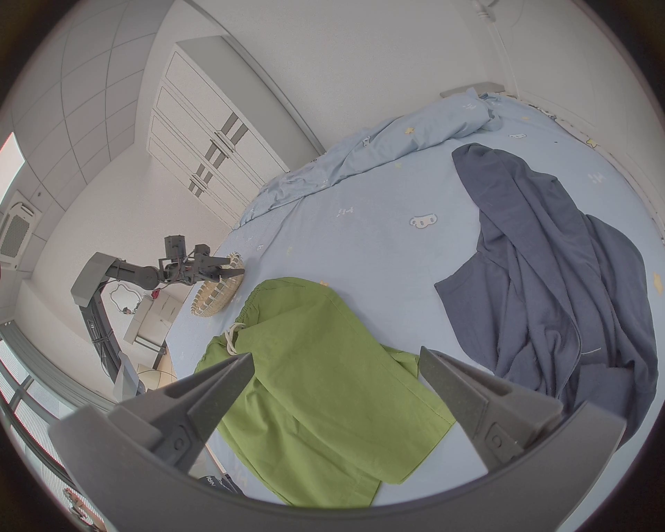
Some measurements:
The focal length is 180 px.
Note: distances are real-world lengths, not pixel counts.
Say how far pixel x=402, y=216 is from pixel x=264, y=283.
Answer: ~14.3 in.
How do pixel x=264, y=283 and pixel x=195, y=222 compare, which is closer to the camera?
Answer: Pixel x=264, y=283.
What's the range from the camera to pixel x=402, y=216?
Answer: ~13.5 in.
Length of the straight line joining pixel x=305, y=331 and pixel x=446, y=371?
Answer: ~8.6 in.
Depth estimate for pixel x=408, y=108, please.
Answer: ~40.2 in.
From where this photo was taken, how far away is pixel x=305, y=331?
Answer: ~10.1 in.
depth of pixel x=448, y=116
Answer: ~15.3 in.
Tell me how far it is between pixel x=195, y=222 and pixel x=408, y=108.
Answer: ~110.4 in.
